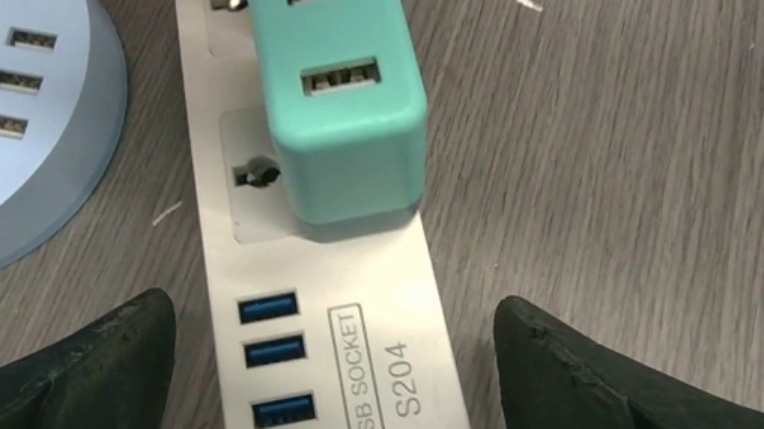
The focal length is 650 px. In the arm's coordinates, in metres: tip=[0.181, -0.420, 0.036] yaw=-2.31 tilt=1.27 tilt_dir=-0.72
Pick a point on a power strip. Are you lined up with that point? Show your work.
Power strip: pixel (354, 392)
Where the gripper would land if lowered straight down: (333, 307)
Error right in the image ≈ 0.005 m
Error up in the image ≈ -0.021 m
Image right, in the arm's axes = (cos(yaw), sin(yaw)) = (cos(-2.31), sin(-2.31)) = (-0.674, -0.739)
Image up, in the arm's axes = (-sin(yaw), cos(yaw)) = (0.739, -0.674)
Move = error right × image right + error up × image up = 0.005 × (-0.674, -0.739) + (-0.021) × (0.739, -0.674) = (-0.019, 0.010) m
Target = tip + move = (0.181, -0.420) + (-0.019, 0.010) = (0.162, -0.410) m
Distance to move = √((-0.019)² + 0.010²) = 0.021 m
Lined up (within 0.02 m)? 0.021 ≥ 0.02, so no
